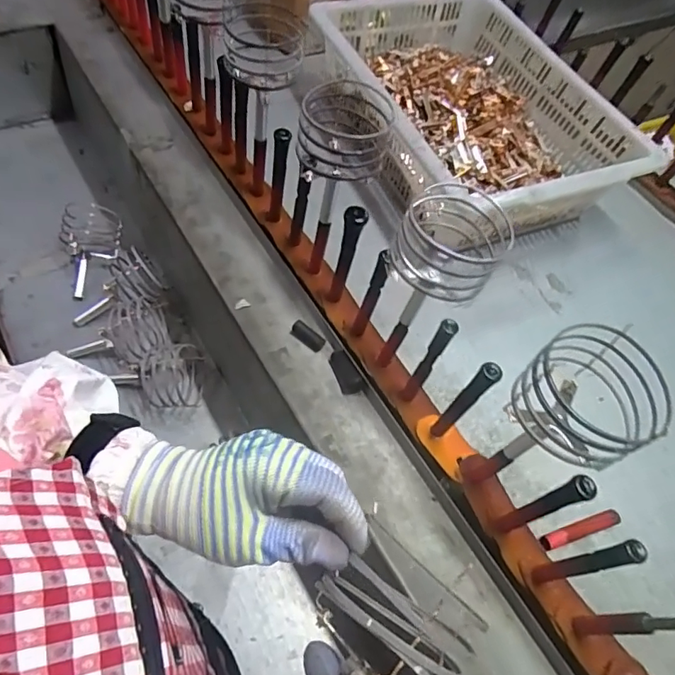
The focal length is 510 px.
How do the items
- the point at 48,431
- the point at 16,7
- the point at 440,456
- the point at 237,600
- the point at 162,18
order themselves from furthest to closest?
the point at 16,7 → the point at 162,18 → the point at 237,600 → the point at 440,456 → the point at 48,431

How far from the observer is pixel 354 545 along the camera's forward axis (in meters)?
0.30

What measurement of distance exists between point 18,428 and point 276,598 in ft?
1.45

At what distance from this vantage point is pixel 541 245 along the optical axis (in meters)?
0.79

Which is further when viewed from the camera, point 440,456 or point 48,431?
point 440,456

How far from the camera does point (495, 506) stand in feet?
1.75

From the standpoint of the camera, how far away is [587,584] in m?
0.56

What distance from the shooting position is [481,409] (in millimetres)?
637

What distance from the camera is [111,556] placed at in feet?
0.84

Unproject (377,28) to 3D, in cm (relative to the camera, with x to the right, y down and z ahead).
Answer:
(6.4, -51.7, 86.4)

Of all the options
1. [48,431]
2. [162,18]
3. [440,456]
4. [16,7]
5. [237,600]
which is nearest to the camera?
[48,431]

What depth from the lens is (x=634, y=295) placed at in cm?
77.6

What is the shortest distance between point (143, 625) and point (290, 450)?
0.12m

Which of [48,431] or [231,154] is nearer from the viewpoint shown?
[48,431]

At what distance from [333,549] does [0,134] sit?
39.89 inches

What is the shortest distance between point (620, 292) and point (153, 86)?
787mm

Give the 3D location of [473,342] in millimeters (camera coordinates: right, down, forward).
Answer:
(174, 6, 680)

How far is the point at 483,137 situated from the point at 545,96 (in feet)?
0.53

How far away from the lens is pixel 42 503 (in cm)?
24.7

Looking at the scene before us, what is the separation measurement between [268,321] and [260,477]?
0.36 metres

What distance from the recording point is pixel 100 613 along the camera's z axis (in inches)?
9.20

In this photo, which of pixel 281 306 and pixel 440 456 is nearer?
pixel 440 456

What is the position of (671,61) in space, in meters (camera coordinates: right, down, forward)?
(1.063, -0.885, 1.713)
